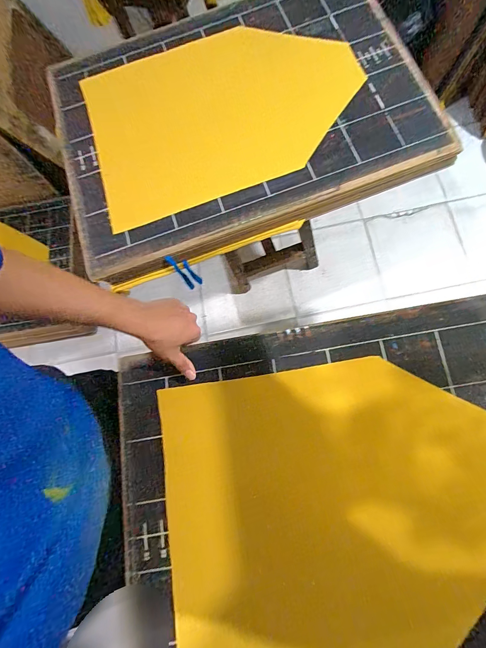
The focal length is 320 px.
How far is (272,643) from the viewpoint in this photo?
1.724ft

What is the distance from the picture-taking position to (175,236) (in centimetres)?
64.5

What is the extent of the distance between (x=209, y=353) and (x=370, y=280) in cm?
99.5

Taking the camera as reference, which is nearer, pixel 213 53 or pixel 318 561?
pixel 318 561

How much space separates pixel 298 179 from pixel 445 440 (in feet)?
1.83

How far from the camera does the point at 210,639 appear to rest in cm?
54.6

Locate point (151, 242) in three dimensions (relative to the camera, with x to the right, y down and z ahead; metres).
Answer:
(-0.173, -0.169, 0.652)

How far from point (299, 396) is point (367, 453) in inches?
5.84

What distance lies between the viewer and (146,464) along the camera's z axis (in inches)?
23.87

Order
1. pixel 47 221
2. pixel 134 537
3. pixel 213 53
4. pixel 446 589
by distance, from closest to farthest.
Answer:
pixel 446 589 < pixel 134 537 < pixel 213 53 < pixel 47 221

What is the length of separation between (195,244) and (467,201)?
1.45 metres

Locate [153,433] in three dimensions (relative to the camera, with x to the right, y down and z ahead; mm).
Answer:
(-149, 187, 611)

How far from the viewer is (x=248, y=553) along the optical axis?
1.856 feet

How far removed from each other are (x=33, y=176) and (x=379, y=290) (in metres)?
1.53

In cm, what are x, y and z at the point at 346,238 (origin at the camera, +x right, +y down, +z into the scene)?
(50.0, -41.5, 140.7)

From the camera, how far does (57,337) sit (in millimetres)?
1461

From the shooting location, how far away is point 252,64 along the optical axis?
29.88 inches

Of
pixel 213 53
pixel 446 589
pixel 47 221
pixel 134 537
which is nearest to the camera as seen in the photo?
pixel 446 589

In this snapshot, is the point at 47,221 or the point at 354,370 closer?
the point at 354,370

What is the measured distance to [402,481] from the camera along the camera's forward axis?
0.52m

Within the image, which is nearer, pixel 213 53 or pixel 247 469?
pixel 247 469

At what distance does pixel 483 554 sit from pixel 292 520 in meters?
0.30

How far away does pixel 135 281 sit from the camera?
694mm
